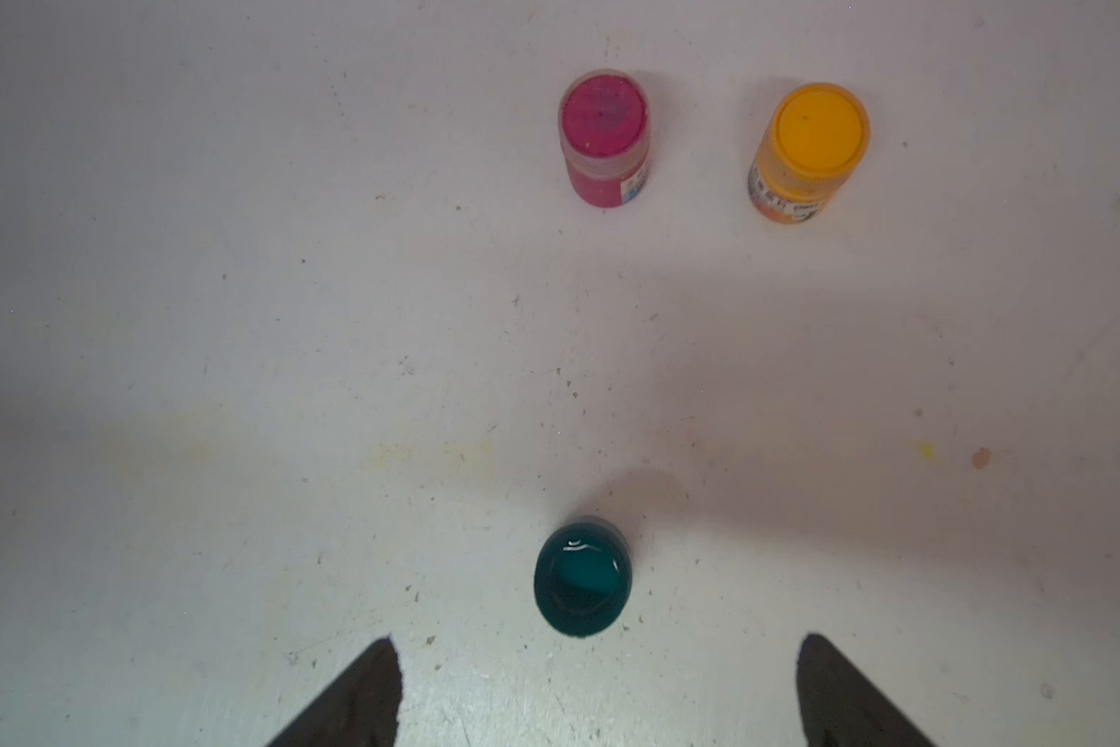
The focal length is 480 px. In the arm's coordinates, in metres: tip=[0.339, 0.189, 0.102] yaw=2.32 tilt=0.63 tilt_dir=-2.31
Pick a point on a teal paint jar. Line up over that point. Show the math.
Teal paint jar: pixel (584, 587)
Going straight down, the gripper lands at: (616, 593)
Error right in the picture ≈ -0.010 m
Error up in the picture ≈ 0.001 m
Picture right, in the arm's axes = (cos(yaw), sin(yaw)) = (cos(2.32), sin(2.32)) = (-0.681, 0.732)
Picture up, in the arm's axes = (-sin(yaw), cos(yaw)) = (-0.732, -0.681)
Move = error right × picture right + error up × picture up = -0.010 × (-0.681, 0.732) + 0.001 × (-0.732, -0.681) = (0.006, -0.008) m
New position = tip + move = (0.339, 0.189) + (0.006, -0.008) = (0.345, 0.181) m
Distance to move = √(0.006² + (-0.008)²) = 0.010 m
Lined up before moving (within 0.02 m)? 0.010 < 0.02, so yes
